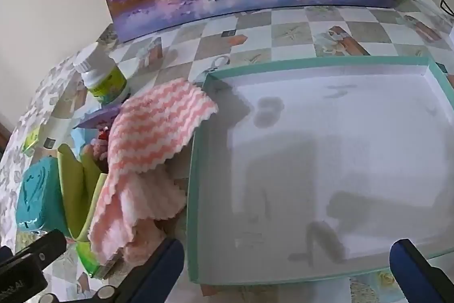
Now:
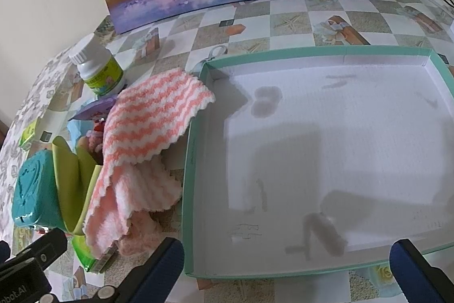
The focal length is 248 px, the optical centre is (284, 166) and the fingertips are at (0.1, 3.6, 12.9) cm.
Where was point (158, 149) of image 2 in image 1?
[162, 158]
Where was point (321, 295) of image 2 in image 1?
[323, 301]
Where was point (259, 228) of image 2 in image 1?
[262, 236]
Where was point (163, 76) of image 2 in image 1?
[166, 86]
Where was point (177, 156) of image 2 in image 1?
[181, 165]
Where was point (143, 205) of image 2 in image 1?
[148, 213]
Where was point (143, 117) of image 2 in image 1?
[148, 126]
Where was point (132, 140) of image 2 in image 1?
[137, 149]
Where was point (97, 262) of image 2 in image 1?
[102, 268]
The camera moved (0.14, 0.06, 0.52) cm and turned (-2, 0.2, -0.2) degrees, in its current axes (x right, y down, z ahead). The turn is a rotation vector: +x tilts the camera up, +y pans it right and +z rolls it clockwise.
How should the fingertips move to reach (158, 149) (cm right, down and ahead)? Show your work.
In image 1: (162, 158)
Lens distortion: too large to triangulate
Depth ≈ 21.6 cm
Right of the camera ≈ -12.1 cm
Down from the camera ≈ -1.7 cm
Offset = (right, down, depth) - fingertips = (-12.1, -1.7, 21.6) - (0.1, 3.6, 12.9) = (-12.2, -5.3, 8.7) cm
Is that point where the fingertips would close? no
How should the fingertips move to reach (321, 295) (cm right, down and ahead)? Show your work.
In image 1: (323, 301)
Lens distortion: too large to triangulate
Depth ≈ 17.8 cm
Right of the camera ≈ 2.9 cm
Down from the camera ≈ 10.3 cm
Offset = (right, down, depth) - fingertips = (2.9, 10.3, 17.8) - (0.1, 3.6, 12.9) = (2.8, 6.7, 4.9) cm
Is that point where the fingertips would close? no
